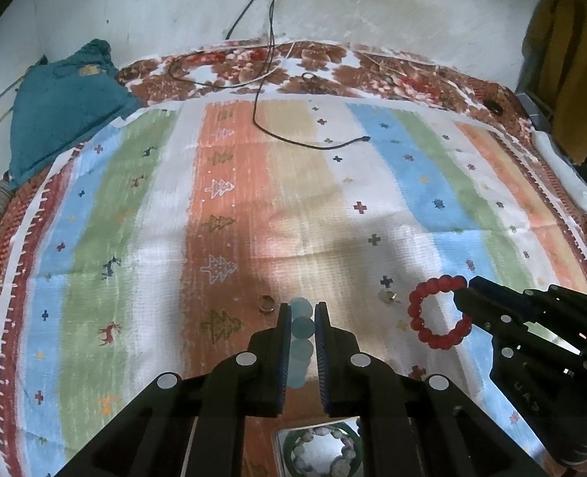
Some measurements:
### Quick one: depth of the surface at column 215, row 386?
6.0 centimetres

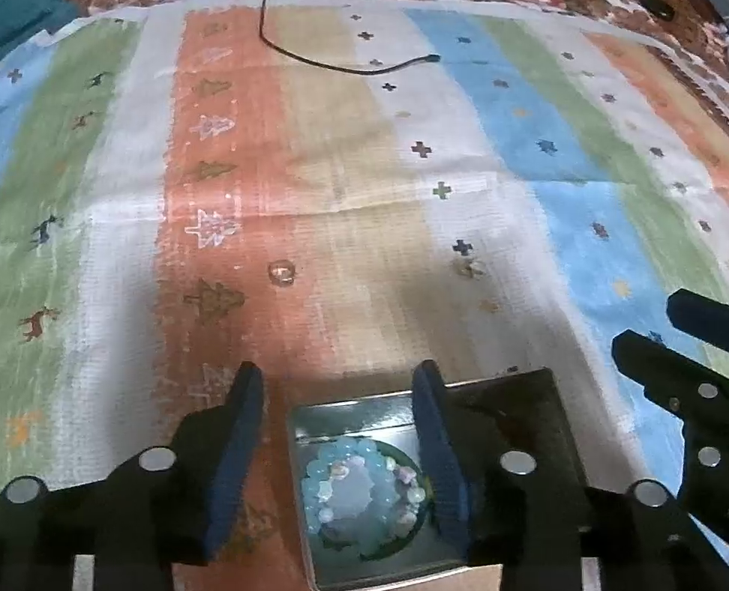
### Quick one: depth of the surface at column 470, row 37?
55.5 centimetres

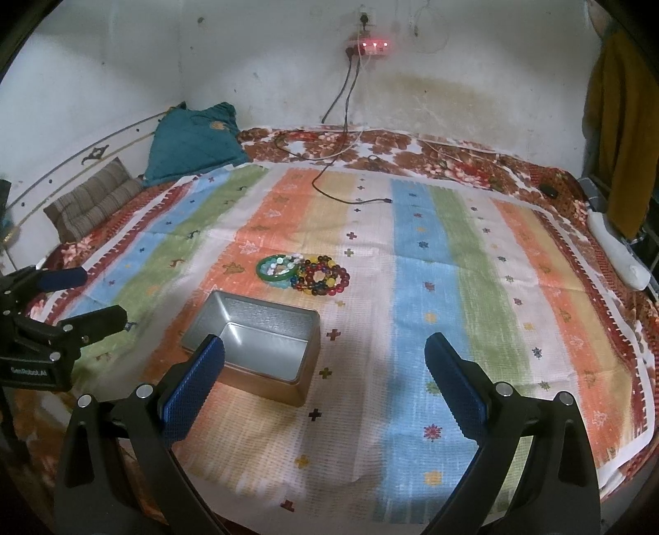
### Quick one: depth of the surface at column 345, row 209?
56.7 centimetres

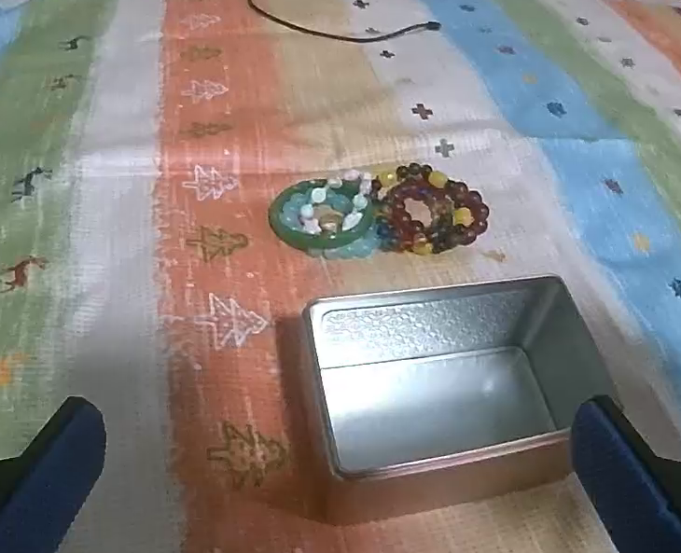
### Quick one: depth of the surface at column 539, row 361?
31.1 centimetres

